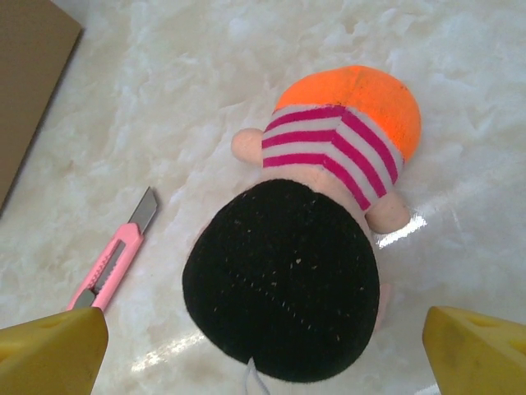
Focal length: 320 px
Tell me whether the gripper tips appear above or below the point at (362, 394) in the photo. above
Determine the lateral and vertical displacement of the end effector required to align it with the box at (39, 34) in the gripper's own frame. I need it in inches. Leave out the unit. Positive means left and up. [8, 3]
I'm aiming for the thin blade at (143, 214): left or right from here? left
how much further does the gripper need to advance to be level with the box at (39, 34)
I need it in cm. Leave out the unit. 25
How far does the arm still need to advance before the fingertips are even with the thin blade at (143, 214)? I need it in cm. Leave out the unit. 16
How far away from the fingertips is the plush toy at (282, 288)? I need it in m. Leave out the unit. 0.04
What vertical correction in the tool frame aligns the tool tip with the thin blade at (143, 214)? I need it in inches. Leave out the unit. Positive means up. -2
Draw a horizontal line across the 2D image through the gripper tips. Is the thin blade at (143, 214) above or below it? above
